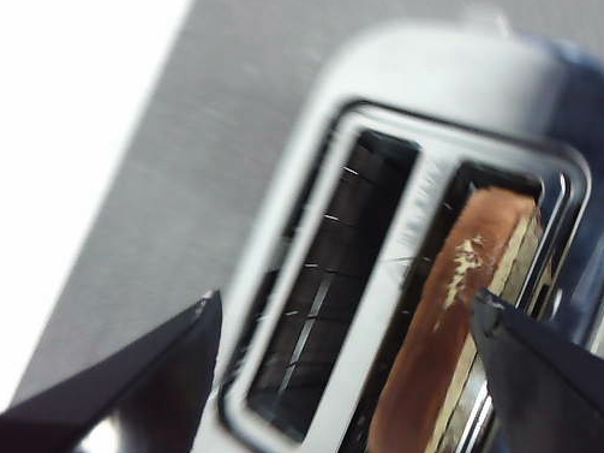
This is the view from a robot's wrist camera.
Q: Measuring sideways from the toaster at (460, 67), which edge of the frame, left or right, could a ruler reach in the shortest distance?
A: right
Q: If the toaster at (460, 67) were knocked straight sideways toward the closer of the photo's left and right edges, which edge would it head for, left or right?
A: right
